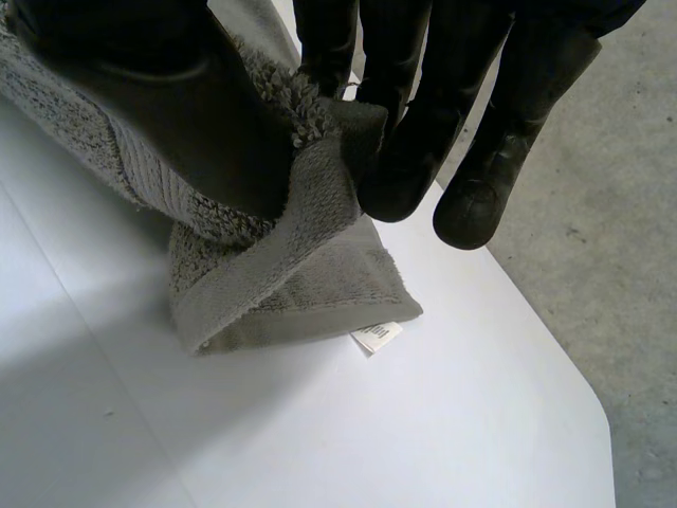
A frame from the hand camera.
* **the spot at <452, 473> depth value (inches):** 11.0
* **depth to the spot at <655, 423> (inches):** 22.4
* **the spot at <308, 343> camera distance (inches):** 10.2
* **the spot at <434, 311> vs the spot at <545, 171> nearer camera:** spot at <434, 311>
* **the spot at <666, 290> distance from lens (inches):** 20.7
